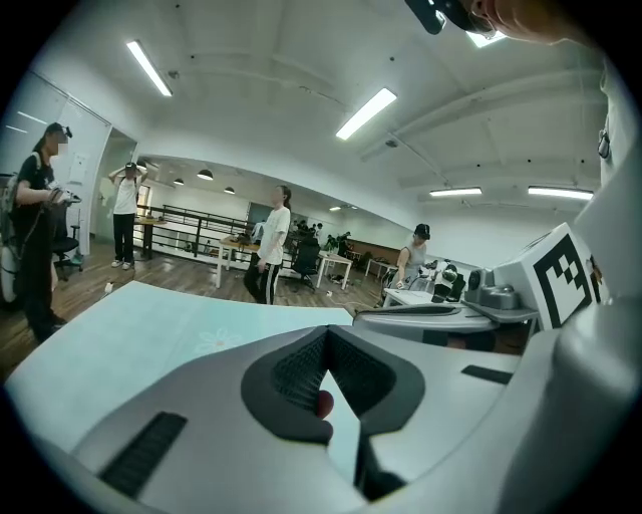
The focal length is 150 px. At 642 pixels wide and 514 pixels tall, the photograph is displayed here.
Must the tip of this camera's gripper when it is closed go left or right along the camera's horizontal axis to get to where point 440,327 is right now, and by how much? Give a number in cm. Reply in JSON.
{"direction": "right", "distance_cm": 7.2}

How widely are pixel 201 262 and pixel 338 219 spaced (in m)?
4.647

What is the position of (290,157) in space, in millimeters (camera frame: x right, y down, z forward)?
(-683, -2096, 2869)

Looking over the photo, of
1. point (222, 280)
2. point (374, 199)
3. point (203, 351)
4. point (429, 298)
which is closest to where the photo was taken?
point (203, 351)

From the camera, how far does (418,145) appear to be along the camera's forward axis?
2.369 metres

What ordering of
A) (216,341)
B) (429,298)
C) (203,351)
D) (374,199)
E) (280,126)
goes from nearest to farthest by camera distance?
(203,351) → (216,341) → (429,298) → (280,126) → (374,199)

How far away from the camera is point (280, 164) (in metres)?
2.831

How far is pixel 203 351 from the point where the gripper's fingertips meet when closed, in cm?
48.9

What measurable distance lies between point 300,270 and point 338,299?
92.7 cm

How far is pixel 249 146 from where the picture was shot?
8.224 ft

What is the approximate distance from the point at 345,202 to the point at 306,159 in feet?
4.414

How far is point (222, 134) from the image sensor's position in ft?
7.303

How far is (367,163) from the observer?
11.664 ft

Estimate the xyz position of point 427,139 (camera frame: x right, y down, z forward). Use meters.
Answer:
(2.000, -2.213, 2.110)

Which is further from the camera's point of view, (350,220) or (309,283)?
(350,220)

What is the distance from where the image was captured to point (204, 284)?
1909 millimetres

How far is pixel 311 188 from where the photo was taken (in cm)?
317.8

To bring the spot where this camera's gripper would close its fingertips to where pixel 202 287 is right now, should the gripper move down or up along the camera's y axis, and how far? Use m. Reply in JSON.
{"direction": "down", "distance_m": 0.410}

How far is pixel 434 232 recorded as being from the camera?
407.1cm

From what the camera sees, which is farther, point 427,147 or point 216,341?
point 427,147

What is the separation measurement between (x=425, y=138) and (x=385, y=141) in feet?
2.610

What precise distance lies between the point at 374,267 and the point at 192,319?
5896mm

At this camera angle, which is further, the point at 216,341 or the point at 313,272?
the point at 313,272

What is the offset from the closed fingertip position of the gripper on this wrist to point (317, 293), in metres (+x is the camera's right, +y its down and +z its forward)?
(-0.104, 0.690, 2.772)

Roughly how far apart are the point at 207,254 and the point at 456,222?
6.505m

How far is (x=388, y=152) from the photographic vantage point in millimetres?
2924

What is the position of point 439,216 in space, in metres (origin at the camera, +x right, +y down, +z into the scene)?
(3.642, -1.212, 3.950)
